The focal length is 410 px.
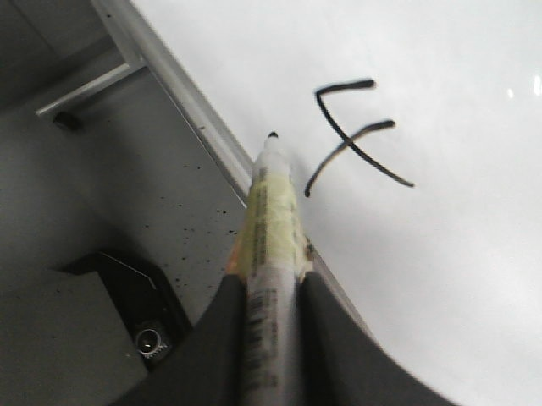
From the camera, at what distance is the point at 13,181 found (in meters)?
1.14

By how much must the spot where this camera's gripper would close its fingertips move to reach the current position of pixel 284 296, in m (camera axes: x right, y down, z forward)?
(0.002, -0.007, -0.015)

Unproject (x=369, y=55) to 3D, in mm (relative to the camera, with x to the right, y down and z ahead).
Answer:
(45, -66, 198)

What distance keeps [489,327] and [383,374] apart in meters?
0.15

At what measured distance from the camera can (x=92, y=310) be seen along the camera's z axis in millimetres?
772

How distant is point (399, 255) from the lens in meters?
0.22

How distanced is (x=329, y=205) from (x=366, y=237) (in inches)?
1.06

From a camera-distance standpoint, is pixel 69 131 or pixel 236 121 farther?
pixel 69 131

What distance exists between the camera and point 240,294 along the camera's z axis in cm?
10.1

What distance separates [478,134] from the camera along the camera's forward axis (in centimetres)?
17.7

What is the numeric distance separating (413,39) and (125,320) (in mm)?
852

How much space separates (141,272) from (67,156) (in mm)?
430

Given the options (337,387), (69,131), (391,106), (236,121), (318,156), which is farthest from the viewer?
(69,131)

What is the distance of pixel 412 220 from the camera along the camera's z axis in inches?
8.13

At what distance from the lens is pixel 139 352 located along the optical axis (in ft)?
2.72

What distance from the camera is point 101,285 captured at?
860 millimetres

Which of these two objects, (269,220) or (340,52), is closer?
(269,220)

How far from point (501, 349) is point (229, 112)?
0.648 feet

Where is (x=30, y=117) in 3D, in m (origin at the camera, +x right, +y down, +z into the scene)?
(-0.689, -0.217, 1.179)

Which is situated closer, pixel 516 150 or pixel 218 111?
pixel 516 150

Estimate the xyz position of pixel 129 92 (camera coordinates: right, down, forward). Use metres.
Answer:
(-0.421, -0.295, 1.208)

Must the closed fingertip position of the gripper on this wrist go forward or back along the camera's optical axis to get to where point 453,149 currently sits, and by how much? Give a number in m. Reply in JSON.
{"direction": "forward", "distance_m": 0.068}

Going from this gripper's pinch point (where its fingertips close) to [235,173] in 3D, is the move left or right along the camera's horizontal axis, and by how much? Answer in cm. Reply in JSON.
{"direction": "left", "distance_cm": 2.6}

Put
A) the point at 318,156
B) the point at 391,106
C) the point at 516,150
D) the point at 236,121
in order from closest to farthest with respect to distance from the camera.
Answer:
the point at 516,150 < the point at 391,106 < the point at 318,156 < the point at 236,121

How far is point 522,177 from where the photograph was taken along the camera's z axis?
6.71 inches

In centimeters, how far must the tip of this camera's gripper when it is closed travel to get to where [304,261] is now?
1.5
